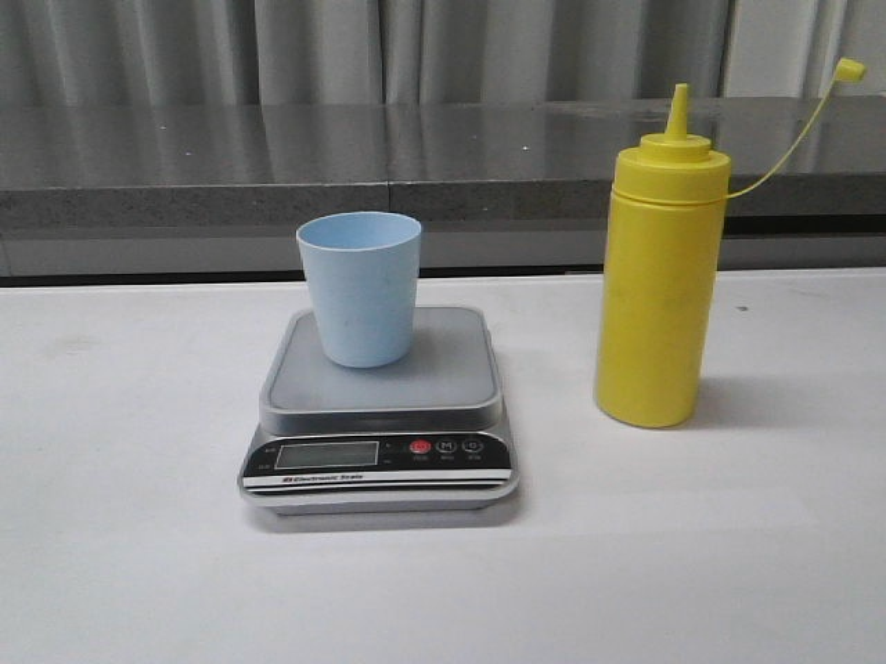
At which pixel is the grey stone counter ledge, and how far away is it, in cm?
(787, 159), 122.7 cm
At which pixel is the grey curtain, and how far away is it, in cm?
(175, 51), 120.2 cm
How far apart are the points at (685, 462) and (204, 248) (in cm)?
48.7
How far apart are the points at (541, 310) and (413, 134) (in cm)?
72.4
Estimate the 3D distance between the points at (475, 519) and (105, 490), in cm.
20.6
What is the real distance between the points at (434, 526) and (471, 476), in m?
0.032
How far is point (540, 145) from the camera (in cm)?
124.3
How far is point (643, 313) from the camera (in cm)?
39.5
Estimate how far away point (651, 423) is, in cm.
42.3
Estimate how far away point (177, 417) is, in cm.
45.0
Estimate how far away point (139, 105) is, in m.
1.283
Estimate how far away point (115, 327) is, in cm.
58.3
